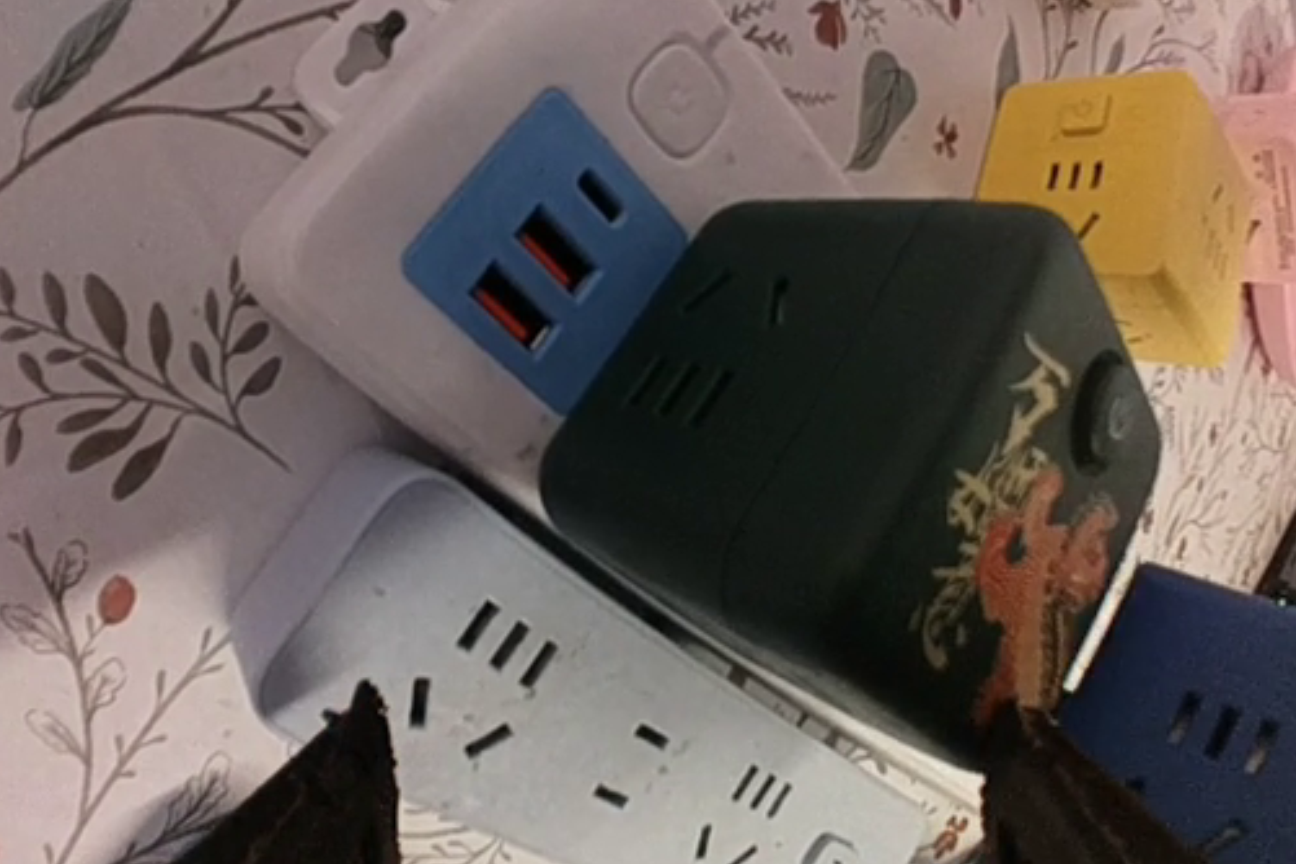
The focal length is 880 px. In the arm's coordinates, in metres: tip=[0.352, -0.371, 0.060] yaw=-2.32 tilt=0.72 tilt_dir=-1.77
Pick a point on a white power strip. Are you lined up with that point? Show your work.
White power strip: at (554, 728)
Going straight down, the gripper lands at: (538, 647)
Error right in the picture: about 0.002 m
Error up in the picture: about -0.015 m
Picture right, in the arm's axes = (cos(yaw), sin(yaw)) = (cos(-2.32), sin(-2.32)) = (-0.681, -0.732)
Picture up, in the arm's axes = (-sin(yaw), cos(yaw)) = (0.732, -0.681)
Move = error right * picture right + error up * picture up = 0.002 * (-0.681, -0.732) + (-0.015) * (0.732, -0.681) = (-0.012, 0.009) m
Target = tip + move = (0.352, -0.371) + (-0.012, 0.009) = (0.340, -0.362) m
Length of the move = sqrt((-0.012)^2 + 0.009^2) = 0.015 m
Lined up (within 0.02 m)? 0.015 < 0.02, so yes
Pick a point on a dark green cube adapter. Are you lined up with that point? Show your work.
Dark green cube adapter: at (865, 443)
Going straight down, the gripper lands at: (538, 647)
Error right in the picture: about 0.009 m
Error up in the picture: about 0.041 m
Picture right, in the arm's axes = (cos(yaw), sin(yaw)) = (cos(-2.32), sin(-2.32)) = (-0.681, -0.732)
Picture up, in the arm's axes = (-sin(yaw), cos(yaw)) = (0.732, -0.681)
Move = error right * picture right + error up * picture up = 0.009 * (-0.681, -0.732) + 0.041 * (0.732, -0.681) = (0.024, -0.035) m
Target = tip + move = (0.352, -0.371) + (0.024, -0.035) = (0.376, -0.406) m
Length of the move = sqrt(0.024^2 + (-0.035)^2) = 0.042 m
Lined up (within 0.02 m)? 0.042 >= 0.02, so no
